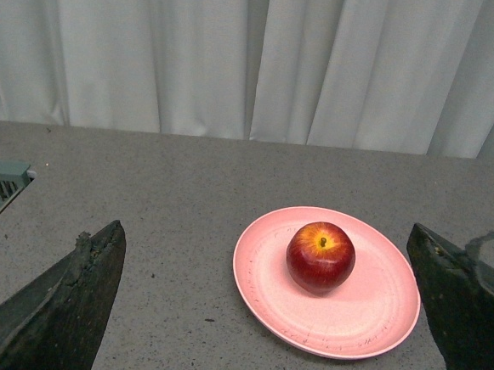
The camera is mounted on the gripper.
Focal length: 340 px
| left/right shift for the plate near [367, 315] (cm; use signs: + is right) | 15 |
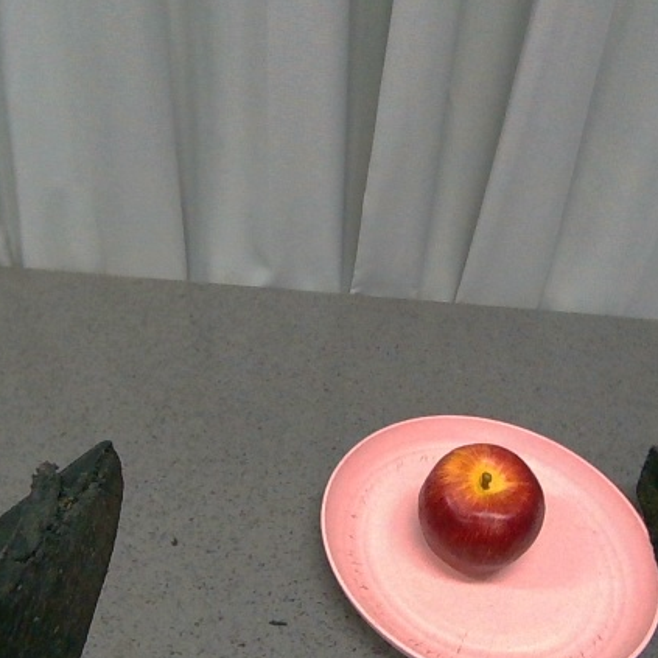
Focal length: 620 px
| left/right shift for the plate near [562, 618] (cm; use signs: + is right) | 14 |
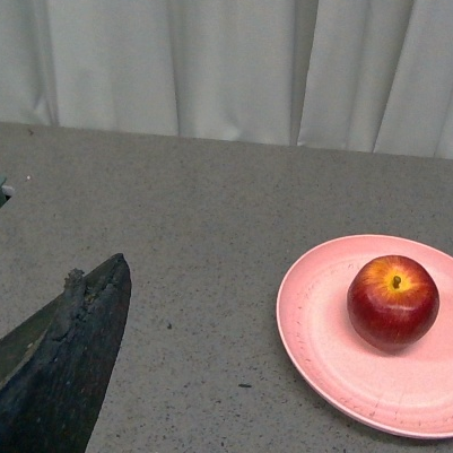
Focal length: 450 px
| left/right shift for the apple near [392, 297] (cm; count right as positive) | 9 |
